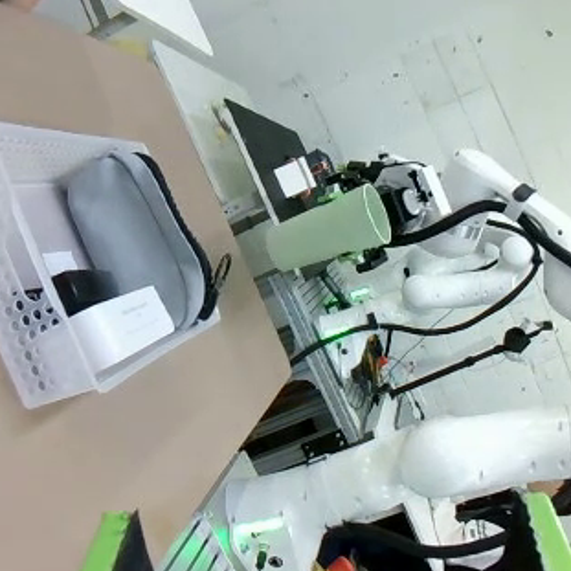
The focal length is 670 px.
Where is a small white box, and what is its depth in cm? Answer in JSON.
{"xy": [116, 327], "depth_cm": 51.0}
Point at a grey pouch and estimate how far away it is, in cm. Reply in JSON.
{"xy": [136, 239], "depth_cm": 64.1}
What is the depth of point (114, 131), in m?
0.84
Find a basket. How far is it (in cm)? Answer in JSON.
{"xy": [2, 199], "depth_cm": 44.1}
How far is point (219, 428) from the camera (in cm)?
79.0
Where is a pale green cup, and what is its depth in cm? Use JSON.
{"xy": [353, 223], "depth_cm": 88.6}
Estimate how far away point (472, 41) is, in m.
3.14
